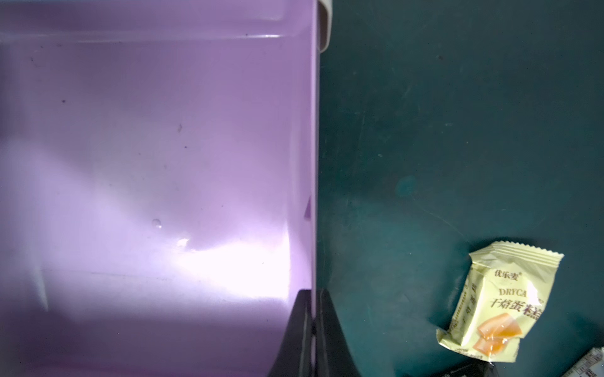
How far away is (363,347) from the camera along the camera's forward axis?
0.549ft

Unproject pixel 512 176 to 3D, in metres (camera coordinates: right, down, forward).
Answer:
(0.135, -0.006, 0.135)

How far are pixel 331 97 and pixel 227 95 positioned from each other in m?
0.062

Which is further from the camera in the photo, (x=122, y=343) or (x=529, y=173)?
(x=122, y=343)

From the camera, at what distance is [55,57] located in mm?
128

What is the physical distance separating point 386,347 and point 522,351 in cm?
10.3

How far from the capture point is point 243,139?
12.8cm

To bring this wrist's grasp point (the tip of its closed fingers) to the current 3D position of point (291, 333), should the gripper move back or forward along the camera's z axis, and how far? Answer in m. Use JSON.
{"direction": "back", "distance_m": 0.025}

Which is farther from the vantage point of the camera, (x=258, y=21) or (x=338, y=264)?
(x=338, y=264)

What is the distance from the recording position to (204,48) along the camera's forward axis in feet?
0.395

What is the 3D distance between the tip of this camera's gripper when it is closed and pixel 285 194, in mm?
62

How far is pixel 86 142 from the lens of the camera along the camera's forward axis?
0.136 meters

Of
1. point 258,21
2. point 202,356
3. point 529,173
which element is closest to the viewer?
point 258,21

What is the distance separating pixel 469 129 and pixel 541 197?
2.59 inches

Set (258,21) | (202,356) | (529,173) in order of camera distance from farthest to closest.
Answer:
(202,356) > (529,173) > (258,21)

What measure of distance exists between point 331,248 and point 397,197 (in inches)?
2.19

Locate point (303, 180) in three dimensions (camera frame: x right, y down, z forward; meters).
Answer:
(0.001, -0.004, 0.132)

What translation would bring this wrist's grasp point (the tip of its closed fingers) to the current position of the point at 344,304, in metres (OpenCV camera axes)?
(0.027, 0.033, 0.066)

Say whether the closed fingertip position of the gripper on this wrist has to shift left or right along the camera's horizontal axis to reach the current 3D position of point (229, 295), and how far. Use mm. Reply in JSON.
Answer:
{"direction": "left", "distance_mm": 55}

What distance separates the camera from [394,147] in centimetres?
13.5

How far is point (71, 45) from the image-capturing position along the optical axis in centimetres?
12.6

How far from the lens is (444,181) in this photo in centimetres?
13.8

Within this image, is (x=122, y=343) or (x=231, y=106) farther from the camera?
(x=122, y=343)

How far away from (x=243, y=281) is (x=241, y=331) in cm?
3.7

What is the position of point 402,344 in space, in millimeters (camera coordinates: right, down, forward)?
(78, 115, 165)

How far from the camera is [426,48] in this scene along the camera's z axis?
0.404 feet

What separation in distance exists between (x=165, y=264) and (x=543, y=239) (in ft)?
0.846
